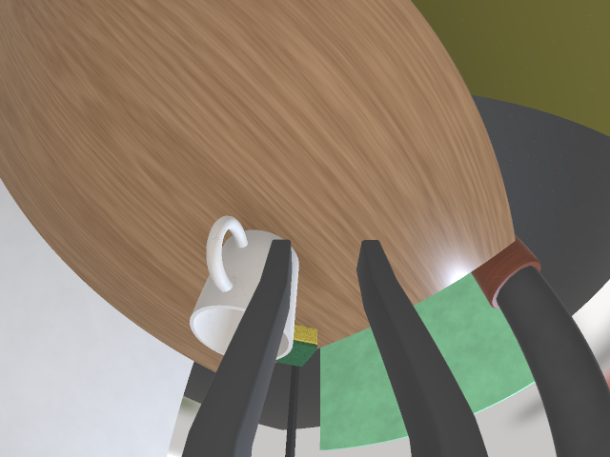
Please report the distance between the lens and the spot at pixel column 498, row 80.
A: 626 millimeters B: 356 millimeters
B: 356 millimeters
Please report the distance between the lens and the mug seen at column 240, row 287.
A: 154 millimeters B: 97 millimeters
A: 154 millimeters
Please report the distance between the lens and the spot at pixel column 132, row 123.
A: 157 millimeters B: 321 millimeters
A: 157 millimeters
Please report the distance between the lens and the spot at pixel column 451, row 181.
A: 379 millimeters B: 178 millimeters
B: 178 millimeters
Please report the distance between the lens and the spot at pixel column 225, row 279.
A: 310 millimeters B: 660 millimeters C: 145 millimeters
C: 145 millimeters
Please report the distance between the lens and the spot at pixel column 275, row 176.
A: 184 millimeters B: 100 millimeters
A: 184 millimeters
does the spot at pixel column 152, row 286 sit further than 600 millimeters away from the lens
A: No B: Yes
A: No
